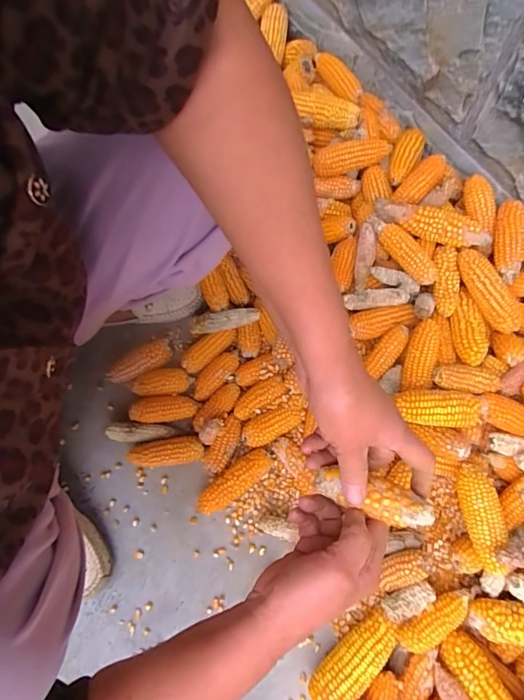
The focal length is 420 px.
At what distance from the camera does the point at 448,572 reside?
0.525 m

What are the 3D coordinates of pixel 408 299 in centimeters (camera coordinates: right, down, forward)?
(20.9, -7.2, 60.4)

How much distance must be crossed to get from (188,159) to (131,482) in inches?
18.84

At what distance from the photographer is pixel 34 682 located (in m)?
0.230

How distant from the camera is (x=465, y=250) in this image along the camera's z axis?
0.583m

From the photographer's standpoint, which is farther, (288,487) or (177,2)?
(288,487)

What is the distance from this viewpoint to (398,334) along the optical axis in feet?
1.883

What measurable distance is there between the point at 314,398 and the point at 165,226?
196mm

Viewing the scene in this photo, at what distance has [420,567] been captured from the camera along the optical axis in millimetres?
496

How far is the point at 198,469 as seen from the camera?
0.611 meters

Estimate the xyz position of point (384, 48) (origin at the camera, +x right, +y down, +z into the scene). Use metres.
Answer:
(0.182, -0.446, 0.628)

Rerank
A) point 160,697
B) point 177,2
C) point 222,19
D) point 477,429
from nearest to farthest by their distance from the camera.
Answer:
point 177,2, point 222,19, point 160,697, point 477,429

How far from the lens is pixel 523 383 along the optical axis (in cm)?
53.3

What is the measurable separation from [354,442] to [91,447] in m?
0.458

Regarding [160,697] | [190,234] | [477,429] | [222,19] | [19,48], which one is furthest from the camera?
[477,429]

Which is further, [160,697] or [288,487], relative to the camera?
[288,487]

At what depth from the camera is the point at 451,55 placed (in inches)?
21.40

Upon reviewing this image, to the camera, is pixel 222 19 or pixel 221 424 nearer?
pixel 222 19

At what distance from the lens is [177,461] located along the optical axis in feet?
1.935

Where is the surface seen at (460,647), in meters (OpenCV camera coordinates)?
(0.222, 0.331, 0.474)

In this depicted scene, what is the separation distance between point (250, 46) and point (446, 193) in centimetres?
40.9

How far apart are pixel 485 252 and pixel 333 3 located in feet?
1.509

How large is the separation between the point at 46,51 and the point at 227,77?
0.331 ft
